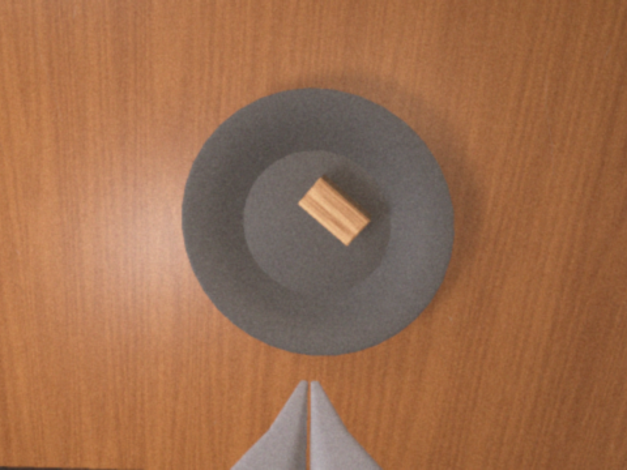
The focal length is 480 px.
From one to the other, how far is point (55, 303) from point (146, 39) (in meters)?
0.22

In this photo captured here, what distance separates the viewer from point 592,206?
0.31 meters

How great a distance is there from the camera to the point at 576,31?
28.5 cm

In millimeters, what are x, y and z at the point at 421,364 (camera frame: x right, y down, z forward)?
(79, 96, 356)

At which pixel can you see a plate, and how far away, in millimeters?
(289,250), 345 millimeters

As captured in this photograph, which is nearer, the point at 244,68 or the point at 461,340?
the point at 244,68

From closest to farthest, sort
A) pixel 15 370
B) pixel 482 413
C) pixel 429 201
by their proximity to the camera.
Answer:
pixel 429 201 → pixel 482 413 → pixel 15 370

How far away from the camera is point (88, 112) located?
346 mm

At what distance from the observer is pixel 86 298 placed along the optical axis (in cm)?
38.7

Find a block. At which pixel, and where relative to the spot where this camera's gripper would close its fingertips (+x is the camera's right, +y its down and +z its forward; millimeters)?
(335,209), offset (15, -59, 177)

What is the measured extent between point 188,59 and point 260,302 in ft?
0.58

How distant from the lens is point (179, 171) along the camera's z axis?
1.138ft

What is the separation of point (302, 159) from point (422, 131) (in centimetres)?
8.1

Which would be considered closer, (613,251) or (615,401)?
(613,251)

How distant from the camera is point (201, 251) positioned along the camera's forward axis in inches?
13.43

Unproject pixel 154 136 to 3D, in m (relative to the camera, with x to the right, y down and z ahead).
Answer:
(-0.114, -0.071, 0.343)

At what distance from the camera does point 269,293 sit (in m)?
0.35

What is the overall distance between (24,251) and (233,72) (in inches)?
8.90

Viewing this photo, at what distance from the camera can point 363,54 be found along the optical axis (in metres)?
0.31
